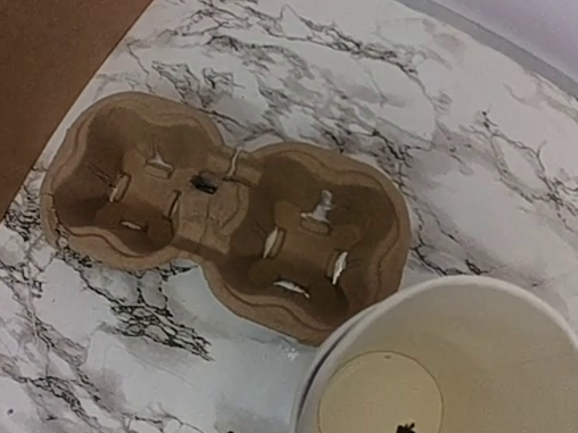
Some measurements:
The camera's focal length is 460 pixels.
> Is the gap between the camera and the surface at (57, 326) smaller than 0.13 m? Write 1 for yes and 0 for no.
0
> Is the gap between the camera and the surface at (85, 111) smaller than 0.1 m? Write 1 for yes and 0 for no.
0
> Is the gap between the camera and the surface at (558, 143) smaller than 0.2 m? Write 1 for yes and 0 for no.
0
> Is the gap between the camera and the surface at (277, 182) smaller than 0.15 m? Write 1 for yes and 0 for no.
0
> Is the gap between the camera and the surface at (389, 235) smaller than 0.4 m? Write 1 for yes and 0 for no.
1
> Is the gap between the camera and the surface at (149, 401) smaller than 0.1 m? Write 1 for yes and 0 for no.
0
